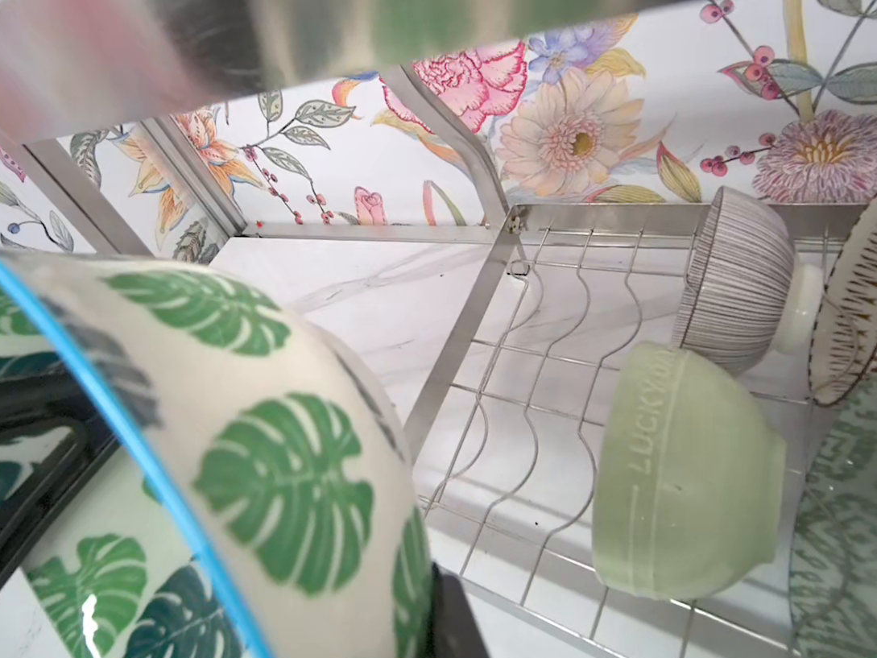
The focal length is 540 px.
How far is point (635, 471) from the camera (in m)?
0.223
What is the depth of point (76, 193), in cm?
19.2
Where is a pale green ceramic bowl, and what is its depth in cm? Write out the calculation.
Position in the image: (688, 491)
Edge pixels: (600, 463), (781, 489)
Span in the image = sqrt((781 - 600)^2 + (489 - 463)^2) = 183 px
Actual span ≈ 7.2 cm
Distance from the camera = focal length * actual span / span in the image = 540 * 7.2 / 183 = 21.2 cm
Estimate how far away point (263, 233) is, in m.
0.829
